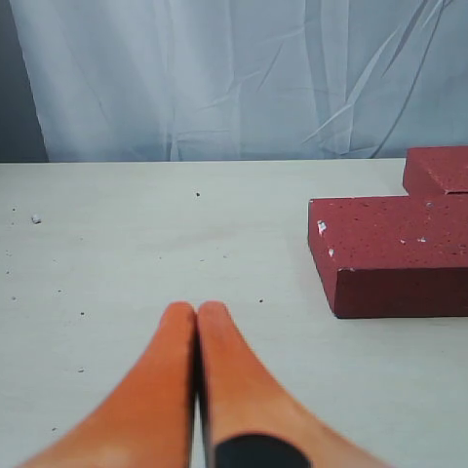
Projected onto the approach axis, the distance from the fingertips to the brick at pixel (394, 255) comes to 24.7 cm.
Seen from the wrist camera, the brick at pixel (394, 255) is offset from the fingertips by 16.0 cm to the right.
